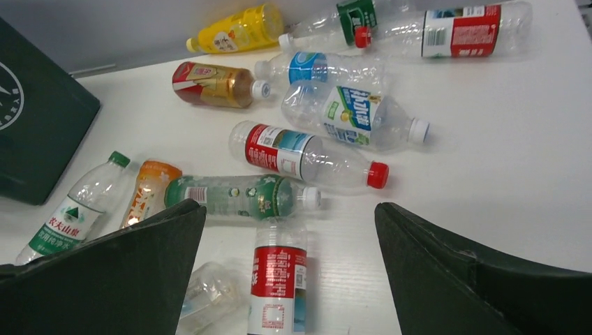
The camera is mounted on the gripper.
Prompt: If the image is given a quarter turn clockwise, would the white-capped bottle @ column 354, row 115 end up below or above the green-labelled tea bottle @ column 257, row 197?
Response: below

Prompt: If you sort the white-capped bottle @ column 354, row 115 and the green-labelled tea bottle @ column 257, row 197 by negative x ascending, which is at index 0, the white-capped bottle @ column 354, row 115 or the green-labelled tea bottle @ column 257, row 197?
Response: the white-capped bottle

